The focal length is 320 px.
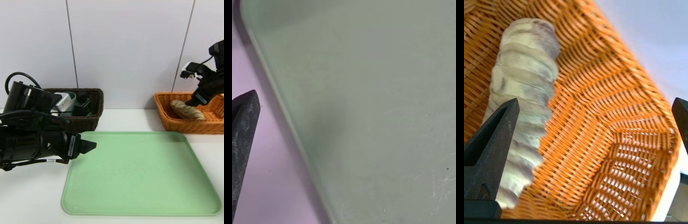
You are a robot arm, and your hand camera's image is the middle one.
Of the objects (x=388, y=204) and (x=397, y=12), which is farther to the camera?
(x=397, y=12)

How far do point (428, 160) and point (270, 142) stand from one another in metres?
0.111

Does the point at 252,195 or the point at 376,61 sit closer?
the point at 252,195

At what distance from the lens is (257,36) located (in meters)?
0.227

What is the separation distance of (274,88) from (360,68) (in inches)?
2.45

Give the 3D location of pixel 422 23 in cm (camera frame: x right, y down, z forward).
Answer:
(6.0, -6.8, 24.4)

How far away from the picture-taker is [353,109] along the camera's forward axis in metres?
0.226

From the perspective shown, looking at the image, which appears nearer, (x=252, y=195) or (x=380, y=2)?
(x=252, y=195)

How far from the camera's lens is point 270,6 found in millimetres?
233

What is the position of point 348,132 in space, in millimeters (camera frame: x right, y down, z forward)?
(3, 14, 222)

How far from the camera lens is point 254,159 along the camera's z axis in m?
0.214

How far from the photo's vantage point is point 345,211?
0.212 meters

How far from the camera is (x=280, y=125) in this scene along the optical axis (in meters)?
0.220

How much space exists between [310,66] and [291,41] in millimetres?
23

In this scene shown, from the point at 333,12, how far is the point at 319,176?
0.120 meters

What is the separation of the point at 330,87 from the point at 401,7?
85 mm

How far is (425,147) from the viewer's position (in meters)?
0.226

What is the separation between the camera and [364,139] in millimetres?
223

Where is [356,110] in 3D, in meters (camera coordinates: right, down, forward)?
(0.009, -0.001, 0.226)

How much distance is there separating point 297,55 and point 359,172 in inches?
3.67

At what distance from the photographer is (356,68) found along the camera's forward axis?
9.11 inches
